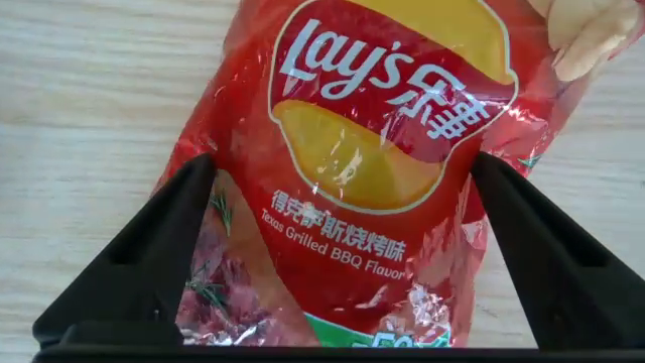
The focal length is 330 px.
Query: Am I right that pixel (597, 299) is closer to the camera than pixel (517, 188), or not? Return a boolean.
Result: true
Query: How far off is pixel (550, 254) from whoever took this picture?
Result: Pixel (550, 254) sits about 3.2 inches away.
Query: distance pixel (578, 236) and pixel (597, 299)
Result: Close to 0.8 inches.
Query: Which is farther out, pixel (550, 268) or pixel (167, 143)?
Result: Pixel (167, 143) lies farther out.
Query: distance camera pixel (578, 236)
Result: I'd estimate 3.3 inches.
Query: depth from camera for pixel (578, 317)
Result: Roughly 2.8 inches.
